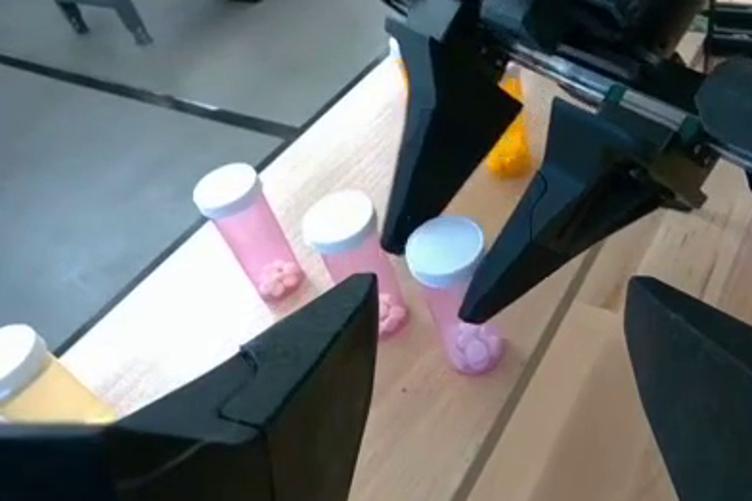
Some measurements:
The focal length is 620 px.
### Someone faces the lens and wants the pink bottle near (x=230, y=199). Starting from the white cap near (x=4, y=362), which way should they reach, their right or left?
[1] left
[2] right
1

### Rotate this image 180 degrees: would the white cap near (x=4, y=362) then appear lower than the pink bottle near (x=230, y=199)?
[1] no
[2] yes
1

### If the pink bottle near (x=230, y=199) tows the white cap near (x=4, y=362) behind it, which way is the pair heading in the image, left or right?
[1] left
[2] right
2

